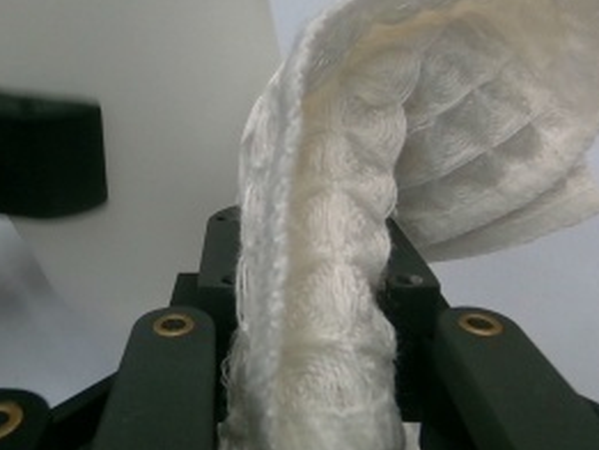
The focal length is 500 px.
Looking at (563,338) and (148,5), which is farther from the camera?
(563,338)

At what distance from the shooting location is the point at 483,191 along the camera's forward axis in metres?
0.122

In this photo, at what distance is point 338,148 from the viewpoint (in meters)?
0.085

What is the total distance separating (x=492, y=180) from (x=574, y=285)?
0.293 ft

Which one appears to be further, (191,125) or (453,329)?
(191,125)

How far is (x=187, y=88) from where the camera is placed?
4.55 inches

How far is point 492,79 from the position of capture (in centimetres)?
10.4

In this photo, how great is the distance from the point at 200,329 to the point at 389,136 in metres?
0.047

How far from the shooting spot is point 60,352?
0.639 feet

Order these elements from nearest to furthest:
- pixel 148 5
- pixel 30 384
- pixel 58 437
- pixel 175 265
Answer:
pixel 58 437, pixel 148 5, pixel 175 265, pixel 30 384

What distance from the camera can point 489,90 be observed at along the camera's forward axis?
10.6 centimetres

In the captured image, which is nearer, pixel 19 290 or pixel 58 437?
pixel 58 437

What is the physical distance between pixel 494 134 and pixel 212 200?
0.234 ft

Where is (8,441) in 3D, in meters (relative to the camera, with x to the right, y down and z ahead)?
(-0.031, 0.023, 0.051)

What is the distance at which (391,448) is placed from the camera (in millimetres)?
69

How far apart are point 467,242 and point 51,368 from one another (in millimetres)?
160

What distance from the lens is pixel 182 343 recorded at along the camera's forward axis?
0.067 metres

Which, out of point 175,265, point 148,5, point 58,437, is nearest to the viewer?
point 58,437

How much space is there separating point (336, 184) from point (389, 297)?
0.79 inches

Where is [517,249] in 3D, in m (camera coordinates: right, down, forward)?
(0.084, 0.009, 0.201)

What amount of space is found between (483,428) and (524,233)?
0.272 feet

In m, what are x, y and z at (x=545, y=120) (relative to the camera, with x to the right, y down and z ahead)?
(0.053, -0.023, 0.113)

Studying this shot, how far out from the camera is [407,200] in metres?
0.129
